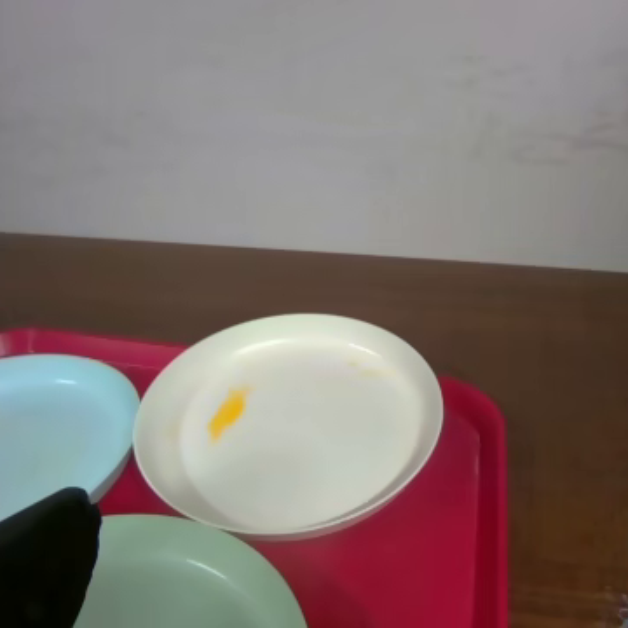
(1) The white plate at (x=288, y=419) less wide than 7.7 centimeters?
A: Yes
B: No
Solution: B: No
(2) how far apart the red tray at (x=405, y=573) and the white plate at (x=288, y=419)
A: 6.9 centimeters
B: 12.7 centimeters
C: 23.4 centimeters
D: 43.2 centimeters
Solution: B: 12.7 centimeters
